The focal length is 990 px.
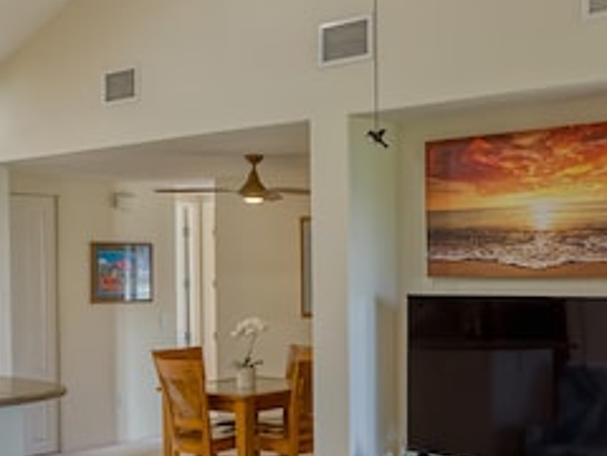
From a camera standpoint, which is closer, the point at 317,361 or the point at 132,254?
the point at 317,361

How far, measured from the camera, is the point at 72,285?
885 cm

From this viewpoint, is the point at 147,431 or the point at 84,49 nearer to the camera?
the point at 84,49

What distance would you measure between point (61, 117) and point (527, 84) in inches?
147

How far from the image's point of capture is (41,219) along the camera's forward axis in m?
8.67

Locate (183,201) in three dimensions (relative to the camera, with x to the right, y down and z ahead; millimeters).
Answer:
(-1143, -248, 10015)

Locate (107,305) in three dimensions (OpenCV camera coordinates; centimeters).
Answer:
(-170, 69, 907)

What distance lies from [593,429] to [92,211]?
5.70 meters

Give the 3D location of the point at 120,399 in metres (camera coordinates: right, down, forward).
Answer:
(-1.62, 1.54, 9.17)

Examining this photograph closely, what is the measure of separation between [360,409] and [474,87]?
1811 millimetres

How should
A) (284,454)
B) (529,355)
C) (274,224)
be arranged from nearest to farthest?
(529,355) < (284,454) < (274,224)

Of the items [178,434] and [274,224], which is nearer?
[178,434]

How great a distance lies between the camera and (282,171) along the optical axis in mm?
8073

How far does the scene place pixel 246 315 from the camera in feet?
27.5

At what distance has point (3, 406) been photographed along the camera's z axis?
4.33m

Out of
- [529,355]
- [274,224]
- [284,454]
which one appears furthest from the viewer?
[274,224]

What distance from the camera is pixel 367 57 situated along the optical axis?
5149mm

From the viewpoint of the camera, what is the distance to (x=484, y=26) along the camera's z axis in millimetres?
4679

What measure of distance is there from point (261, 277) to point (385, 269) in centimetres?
299

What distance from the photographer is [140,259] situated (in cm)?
929

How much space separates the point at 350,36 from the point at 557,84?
1.26 meters

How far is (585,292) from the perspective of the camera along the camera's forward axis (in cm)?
471

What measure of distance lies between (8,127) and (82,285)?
175 centimetres
